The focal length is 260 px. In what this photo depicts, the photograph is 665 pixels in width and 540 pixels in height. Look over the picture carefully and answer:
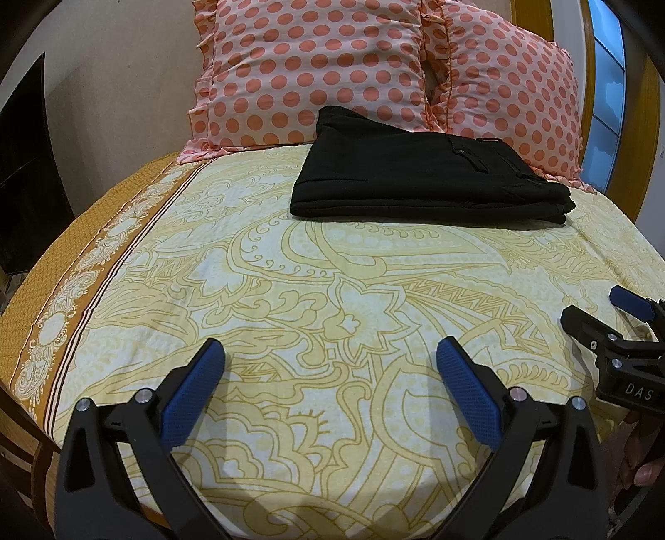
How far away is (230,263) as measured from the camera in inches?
6.45

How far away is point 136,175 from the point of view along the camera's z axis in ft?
1.27

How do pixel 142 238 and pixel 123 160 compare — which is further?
pixel 123 160

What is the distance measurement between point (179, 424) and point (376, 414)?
7.6 centimetres

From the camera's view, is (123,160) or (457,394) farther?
(123,160)

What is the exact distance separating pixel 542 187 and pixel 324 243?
0.804ft

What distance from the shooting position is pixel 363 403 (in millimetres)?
97

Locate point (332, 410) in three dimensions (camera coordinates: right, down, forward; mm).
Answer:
(1, 57, 95)

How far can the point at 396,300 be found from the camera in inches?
5.51

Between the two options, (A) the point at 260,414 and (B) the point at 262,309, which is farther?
(B) the point at 262,309

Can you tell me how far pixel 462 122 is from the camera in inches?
14.97

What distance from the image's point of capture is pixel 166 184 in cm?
31.1

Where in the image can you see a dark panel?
[25,175]

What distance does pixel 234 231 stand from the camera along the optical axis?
0.19 m

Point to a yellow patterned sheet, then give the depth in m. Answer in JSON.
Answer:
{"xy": [333, 291], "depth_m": 0.146}

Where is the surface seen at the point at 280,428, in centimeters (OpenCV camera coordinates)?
(-2.0, 6.4, 8.9)

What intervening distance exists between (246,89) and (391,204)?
1.152ft

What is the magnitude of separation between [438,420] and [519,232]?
200 millimetres

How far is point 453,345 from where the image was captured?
9.7 centimetres
